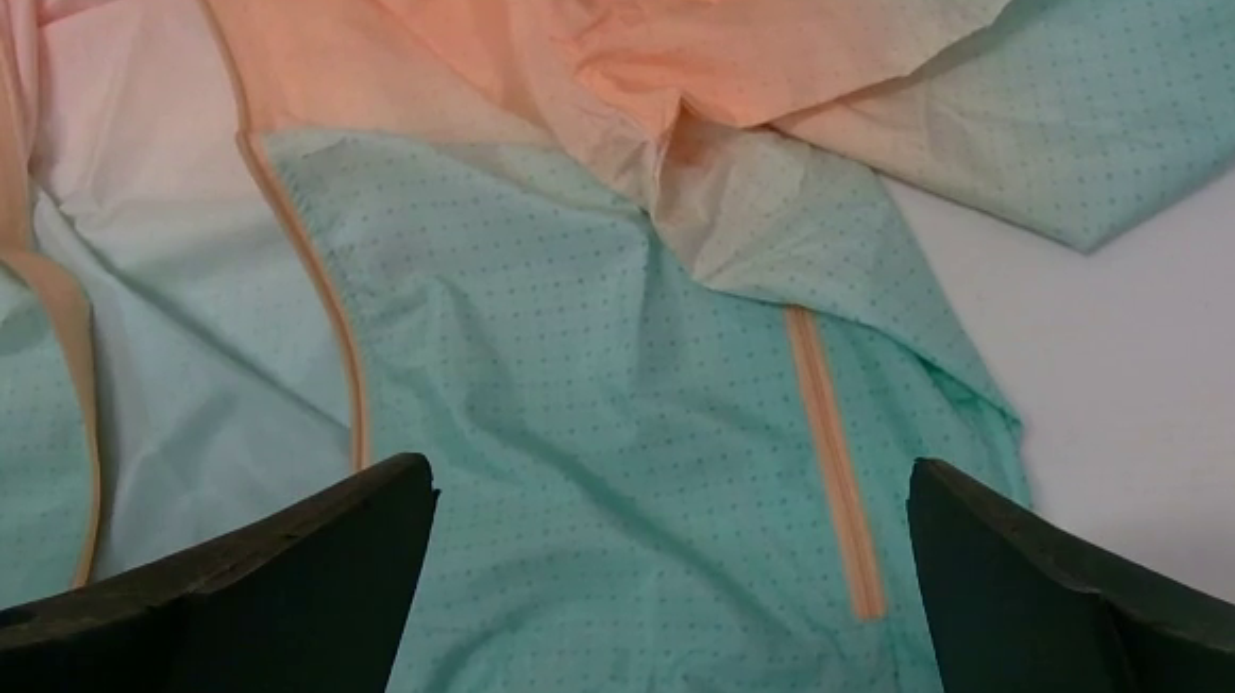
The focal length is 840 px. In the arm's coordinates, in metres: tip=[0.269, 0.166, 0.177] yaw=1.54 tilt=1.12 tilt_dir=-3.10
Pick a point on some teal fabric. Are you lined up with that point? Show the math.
Teal fabric: pixel (1174, 37)
Spot straight below the gripper: (751, 530)
Error right in the picture ≈ 0.168 m
Error up in the picture ≈ 0.188 m
Picture right, in the arm's axes = (cos(yaw), sin(yaw)) = (cos(1.54), sin(1.54)) = (0.031, 1.000)
Picture up, in the arm's axes = (-sin(yaw), cos(yaw)) = (-1.000, 0.031)
Move = error right × picture right + error up × picture up = 0.168 × (0.031, 1.000) + 0.188 × (-1.000, 0.031) = (-0.183, 0.174) m
New position = tip + move = (0.269, 0.166) + (-0.183, 0.174) = (0.086, 0.340) m
Distance to move = √((-0.183)² + 0.174²) = 0.253 m
Lined up (within 0.02 m)? 0.253 ≥ 0.02, so no
